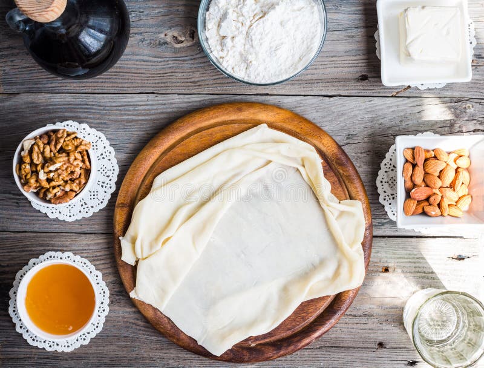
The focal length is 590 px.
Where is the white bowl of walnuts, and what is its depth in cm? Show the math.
Location: (54, 166)
Edge pixels: (13, 166), (96, 166)
Size in the image = 96 - 13 = 83 px
True size ≈ 9.0 cm
Distance = focal length * true size / size in the image = 590 * 9.0 / 83 = 64.0 cm
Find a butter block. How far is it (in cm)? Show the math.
Location: (431, 34)
Edge pixels: (400, 37), (464, 31)
Size in the image = sqrt((464 - 400)^2 + (37 - 31)^2) = 64 px
True size ≈ 7.2 cm
Distance = focal length * true size / size in the image = 590 * 7.2 / 64 = 66.4 cm
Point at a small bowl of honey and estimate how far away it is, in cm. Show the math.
Location: (57, 300)
Edge pixels: (27, 272), (87, 327)
Size in the image = sqrt((87 - 27)^2 + (327 - 272)^2) = 81 px
True size ≈ 9.0 cm
Distance = focal length * true size / size in the image = 590 * 9.0 / 81 = 65.6 cm
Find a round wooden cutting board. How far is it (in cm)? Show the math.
Location: (202, 139)
Edge pixels: (199, 110), (295, 350)
Size in the image = sqrt((295 - 199)^2 + (350 - 110)^2) = 258 px
True size ≈ 29.6 cm
Distance = focal length * true size / size in the image = 590 * 29.6 / 258 = 67.7 cm
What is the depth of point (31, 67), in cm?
69.5
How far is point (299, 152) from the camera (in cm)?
66.6
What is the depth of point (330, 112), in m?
0.698
